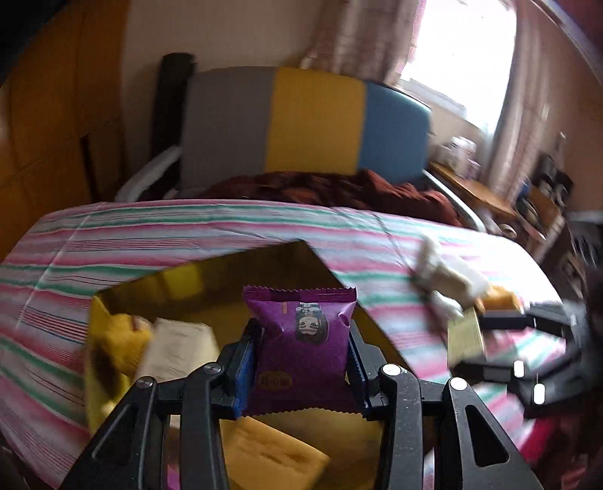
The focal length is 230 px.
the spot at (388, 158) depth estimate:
91.1 centimetres
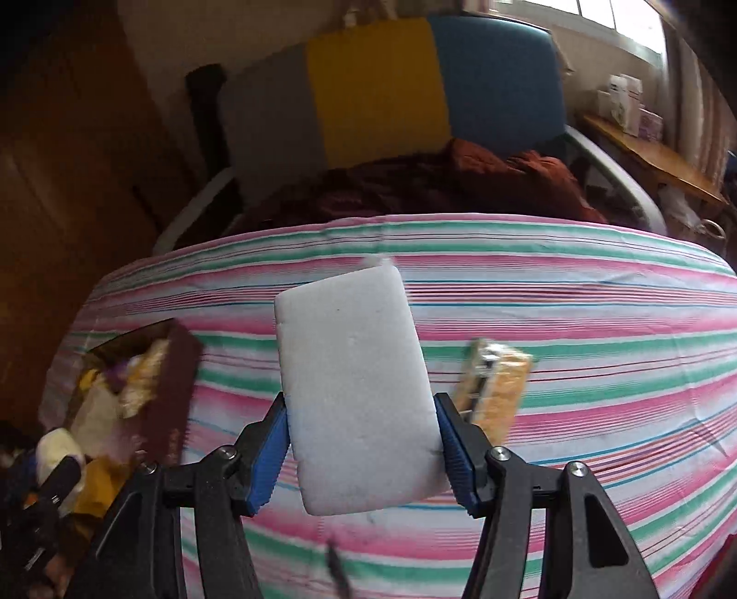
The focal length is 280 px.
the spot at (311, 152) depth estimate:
77.5 centimetres
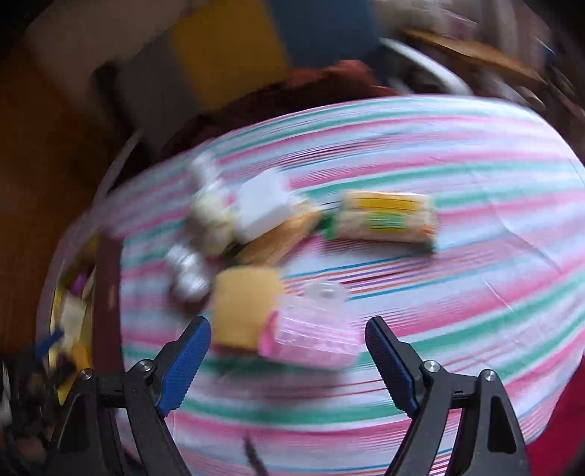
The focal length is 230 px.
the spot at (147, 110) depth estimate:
77.2 centimetres
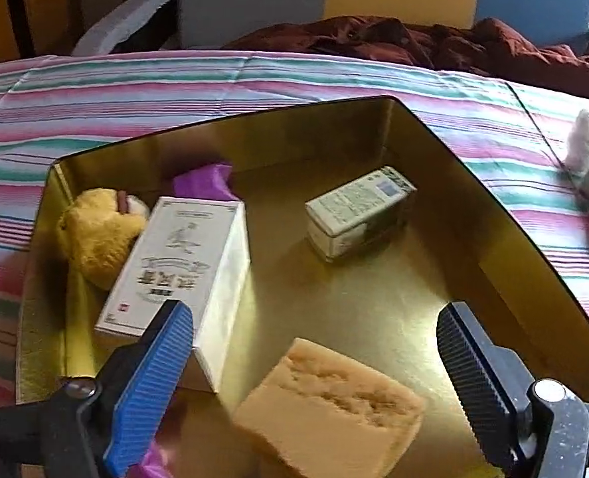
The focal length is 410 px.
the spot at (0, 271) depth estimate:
25.2 centimetres
